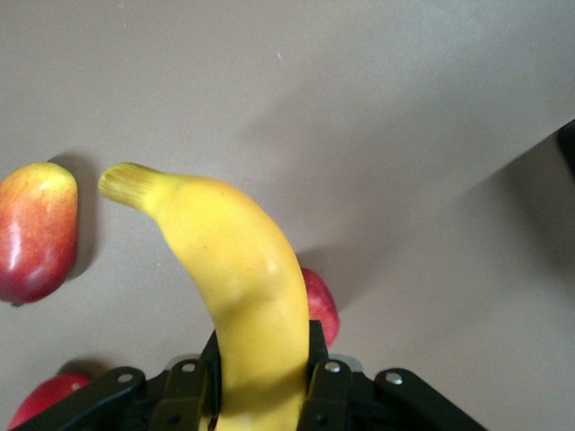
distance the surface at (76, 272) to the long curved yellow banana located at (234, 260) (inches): 11
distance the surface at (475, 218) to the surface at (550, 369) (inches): 7
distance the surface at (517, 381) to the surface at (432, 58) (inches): 12
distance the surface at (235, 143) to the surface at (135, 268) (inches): 6
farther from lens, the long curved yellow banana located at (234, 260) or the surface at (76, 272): surface at (76, 272)
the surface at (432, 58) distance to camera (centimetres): 28
